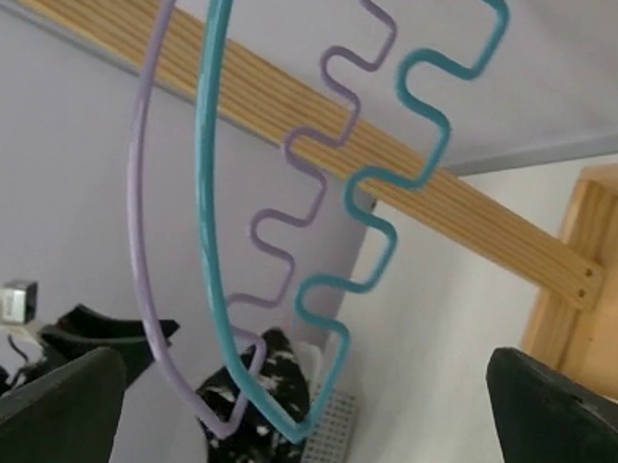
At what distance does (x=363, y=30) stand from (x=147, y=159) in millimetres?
464

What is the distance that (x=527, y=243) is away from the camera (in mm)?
568

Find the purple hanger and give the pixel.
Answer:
(137, 207)

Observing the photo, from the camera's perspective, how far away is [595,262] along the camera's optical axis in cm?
60.5

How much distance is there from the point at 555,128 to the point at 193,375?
26.84 inches

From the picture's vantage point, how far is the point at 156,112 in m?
1.016

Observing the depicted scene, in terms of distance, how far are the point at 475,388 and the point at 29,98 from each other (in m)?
0.753

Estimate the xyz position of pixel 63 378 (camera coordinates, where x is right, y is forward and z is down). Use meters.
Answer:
(-0.047, 0.117, 0.028)

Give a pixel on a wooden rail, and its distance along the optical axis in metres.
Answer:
(510, 241), 0.559 metres

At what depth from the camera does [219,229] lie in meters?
1.059

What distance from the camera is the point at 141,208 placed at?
0.295 m

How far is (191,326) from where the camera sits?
3.398 feet

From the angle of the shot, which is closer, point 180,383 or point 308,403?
point 180,383

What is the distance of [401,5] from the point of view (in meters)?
0.622

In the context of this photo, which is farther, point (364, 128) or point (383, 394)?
point (383, 394)

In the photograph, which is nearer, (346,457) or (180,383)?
(180,383)

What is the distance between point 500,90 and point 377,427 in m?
0.465

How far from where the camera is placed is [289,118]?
467 mm

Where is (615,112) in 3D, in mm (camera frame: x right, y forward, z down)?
(323, 651, -125)
